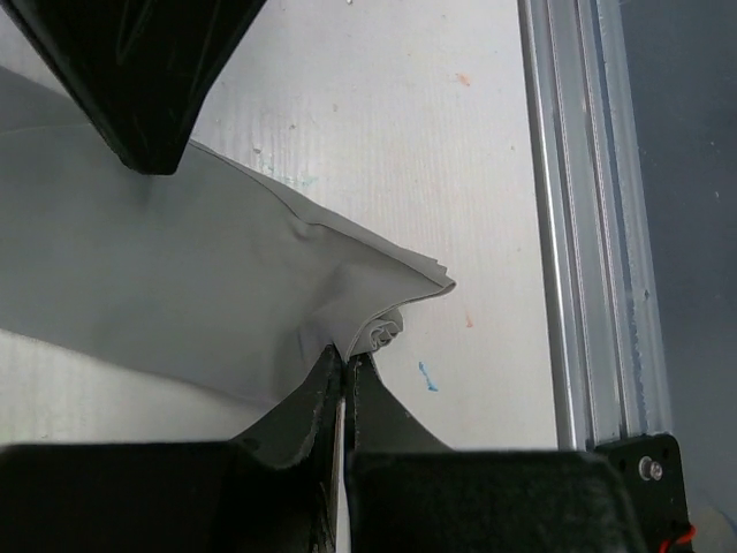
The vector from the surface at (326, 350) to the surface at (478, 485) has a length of 11 cm.
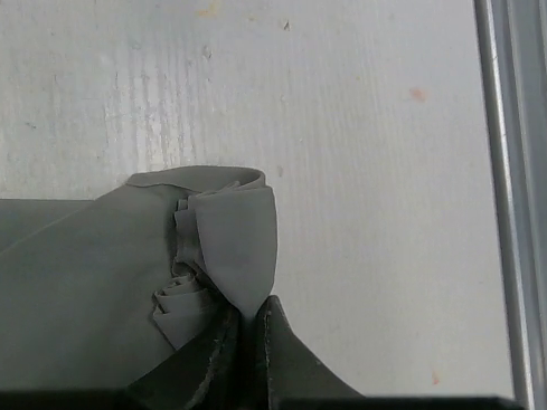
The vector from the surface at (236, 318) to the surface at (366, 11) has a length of 14 cm.
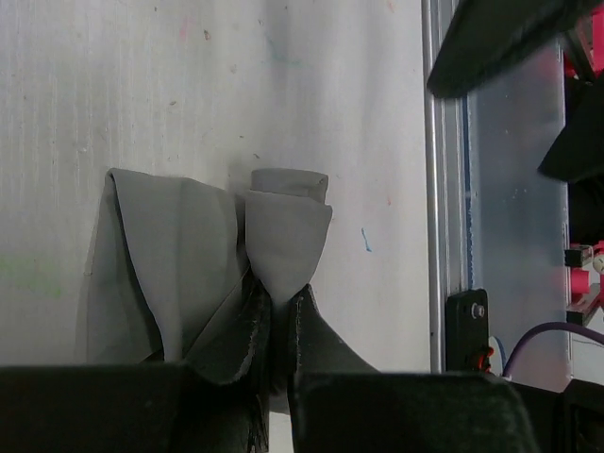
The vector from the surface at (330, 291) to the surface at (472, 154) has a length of 22 cm.
